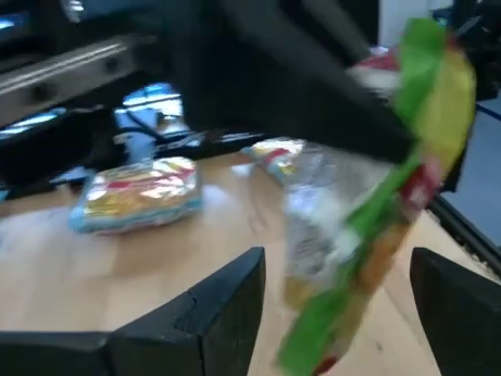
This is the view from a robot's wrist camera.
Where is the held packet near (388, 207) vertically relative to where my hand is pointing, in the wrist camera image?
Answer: Looks like 1.7 centimeters up.
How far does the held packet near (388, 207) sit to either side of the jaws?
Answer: 1.5 centimeters right to line up with the held packet near (388, 207).
